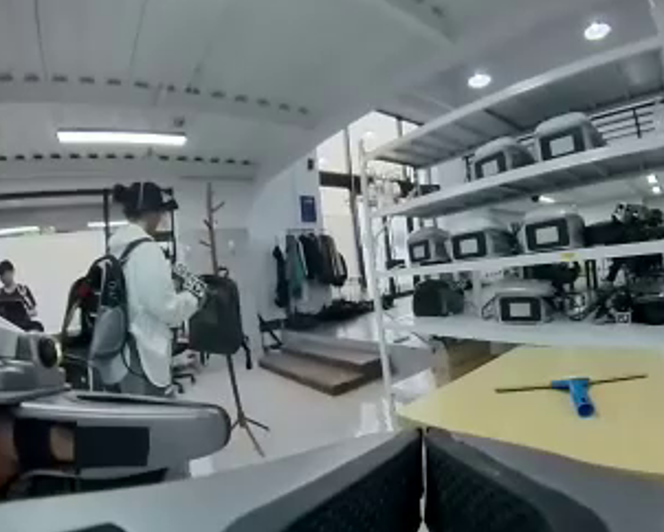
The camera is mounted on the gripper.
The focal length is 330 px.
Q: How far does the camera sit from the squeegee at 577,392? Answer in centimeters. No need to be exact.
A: 49 cm
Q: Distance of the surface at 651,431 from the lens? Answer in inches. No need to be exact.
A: 12 in
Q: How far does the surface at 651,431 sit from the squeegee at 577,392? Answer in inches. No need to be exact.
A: 7 in
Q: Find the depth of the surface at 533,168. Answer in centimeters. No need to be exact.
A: 129 cm
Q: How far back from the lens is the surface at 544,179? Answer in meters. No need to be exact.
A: 1.49 m
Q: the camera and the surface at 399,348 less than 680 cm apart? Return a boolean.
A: true
